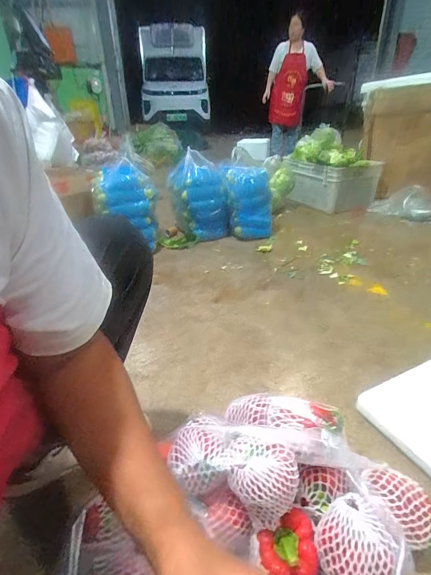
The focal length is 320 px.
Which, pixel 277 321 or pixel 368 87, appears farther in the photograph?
pixel 368 87

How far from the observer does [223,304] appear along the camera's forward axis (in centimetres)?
113.8

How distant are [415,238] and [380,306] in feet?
2.322

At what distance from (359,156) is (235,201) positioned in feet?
2.373

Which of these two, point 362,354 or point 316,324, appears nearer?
point 362,354

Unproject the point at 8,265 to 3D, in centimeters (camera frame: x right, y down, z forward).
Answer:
(-15.7, -1.7, 24.2)

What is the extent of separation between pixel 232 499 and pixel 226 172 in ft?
4.470

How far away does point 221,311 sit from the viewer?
1104mm

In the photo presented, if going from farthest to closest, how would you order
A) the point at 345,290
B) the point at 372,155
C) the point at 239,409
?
the point at 372,155, the point at 345,290, the point at 239,409

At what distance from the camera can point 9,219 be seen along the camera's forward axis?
230 mm

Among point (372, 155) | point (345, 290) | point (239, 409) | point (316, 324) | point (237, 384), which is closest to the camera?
point (239, 409)

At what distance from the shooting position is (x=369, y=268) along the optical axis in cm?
135.9

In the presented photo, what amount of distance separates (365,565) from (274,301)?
2.635 ft

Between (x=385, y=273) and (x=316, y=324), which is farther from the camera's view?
(x=385, y=273)

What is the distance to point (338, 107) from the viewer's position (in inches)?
90.99

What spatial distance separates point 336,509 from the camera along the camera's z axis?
0.444 metres

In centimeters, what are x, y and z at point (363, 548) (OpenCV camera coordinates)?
(18.9, 33.4, 40.6)

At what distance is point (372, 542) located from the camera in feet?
1.349

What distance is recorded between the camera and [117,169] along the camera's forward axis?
1.340 m

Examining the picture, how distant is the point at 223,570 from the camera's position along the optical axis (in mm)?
243

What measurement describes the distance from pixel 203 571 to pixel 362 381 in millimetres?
685

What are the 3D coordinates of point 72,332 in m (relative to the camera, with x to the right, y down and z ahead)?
(-0.147, 0.046, 0.326)

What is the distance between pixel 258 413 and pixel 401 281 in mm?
979
